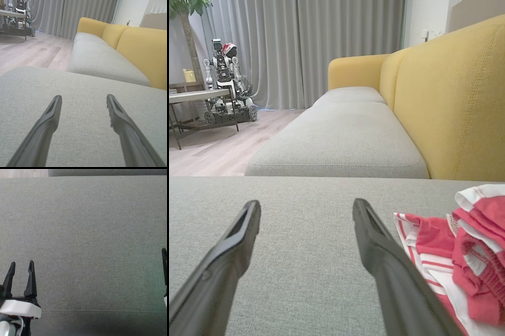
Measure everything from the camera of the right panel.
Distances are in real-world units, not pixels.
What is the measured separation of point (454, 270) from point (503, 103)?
0.44m

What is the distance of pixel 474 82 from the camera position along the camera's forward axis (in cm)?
54.6

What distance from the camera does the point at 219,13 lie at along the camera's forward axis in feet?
11.46

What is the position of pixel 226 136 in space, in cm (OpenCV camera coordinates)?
(-119.6, -34.8, 239.3)

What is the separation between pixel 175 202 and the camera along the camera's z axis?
0.40 m

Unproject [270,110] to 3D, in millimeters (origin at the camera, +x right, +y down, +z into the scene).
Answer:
(-1125, -968, 3858)

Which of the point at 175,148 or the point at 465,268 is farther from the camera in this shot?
the point at 175,148

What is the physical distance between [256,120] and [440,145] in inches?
114.39

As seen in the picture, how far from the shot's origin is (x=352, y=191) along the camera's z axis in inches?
16.70

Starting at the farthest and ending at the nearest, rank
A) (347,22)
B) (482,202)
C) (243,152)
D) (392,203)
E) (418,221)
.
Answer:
(347,22)
(243,152)
(392,203)
(418,221)
(482,202)

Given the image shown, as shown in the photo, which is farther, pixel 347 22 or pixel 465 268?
pixel 347 22

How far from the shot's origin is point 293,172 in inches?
26.68

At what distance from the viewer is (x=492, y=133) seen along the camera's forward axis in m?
0.56

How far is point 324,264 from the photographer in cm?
25.7

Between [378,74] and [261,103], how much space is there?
2.17m

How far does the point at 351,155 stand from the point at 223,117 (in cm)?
268.0

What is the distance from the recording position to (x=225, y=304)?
62 millimetres

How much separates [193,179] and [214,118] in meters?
2.69

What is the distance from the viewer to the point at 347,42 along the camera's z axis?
3.54 metres

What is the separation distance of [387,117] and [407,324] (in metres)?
1.15

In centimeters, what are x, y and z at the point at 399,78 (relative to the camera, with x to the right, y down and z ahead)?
(36.4, -52.7, 147.6)

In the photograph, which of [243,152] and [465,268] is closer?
[465,268]

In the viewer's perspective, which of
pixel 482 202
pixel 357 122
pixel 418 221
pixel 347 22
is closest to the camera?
pixel 482 202
